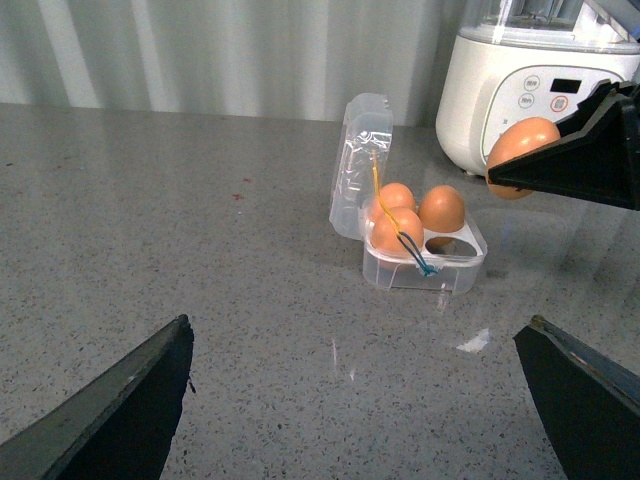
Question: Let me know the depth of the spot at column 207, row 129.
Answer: 0.683 meters

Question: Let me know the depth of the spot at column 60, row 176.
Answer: 0.491 meters

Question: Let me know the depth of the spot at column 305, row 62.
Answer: 0.705 meters

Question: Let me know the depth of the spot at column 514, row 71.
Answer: 0.445 meters

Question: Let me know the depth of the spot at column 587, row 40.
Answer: 0.460 meters

